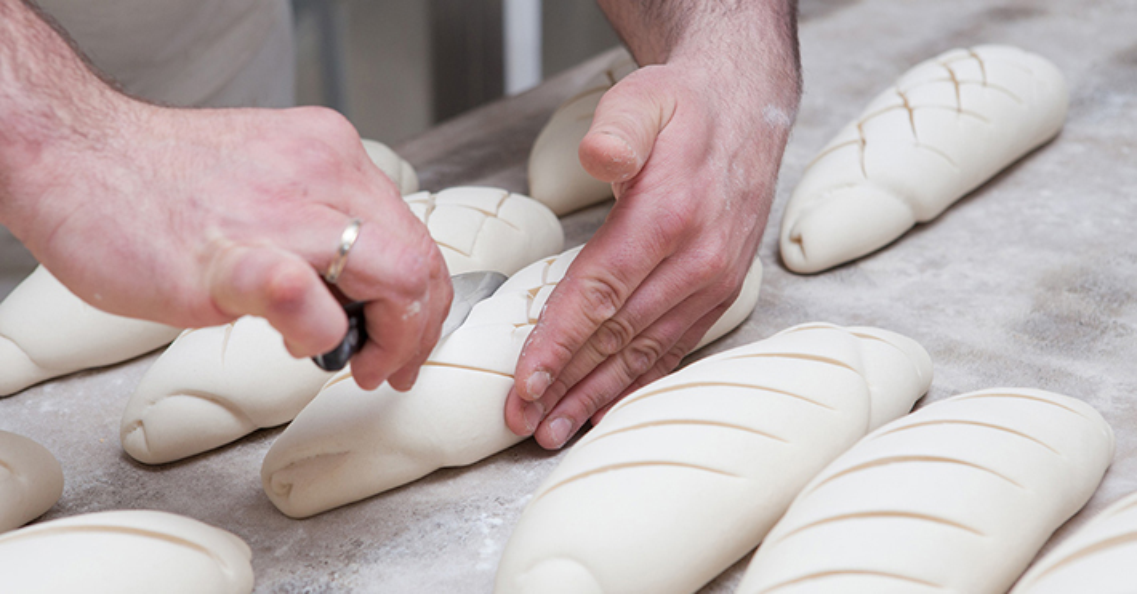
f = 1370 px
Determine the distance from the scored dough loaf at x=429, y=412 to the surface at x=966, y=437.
230 mm.
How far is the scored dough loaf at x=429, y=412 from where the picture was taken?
608 mm.
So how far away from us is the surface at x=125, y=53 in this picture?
814 mm.
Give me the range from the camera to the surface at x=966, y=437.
560 mm.
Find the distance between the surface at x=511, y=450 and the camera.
641 mm.
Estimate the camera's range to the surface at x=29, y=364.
682 mm.
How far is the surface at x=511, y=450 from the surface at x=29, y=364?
249 mm.
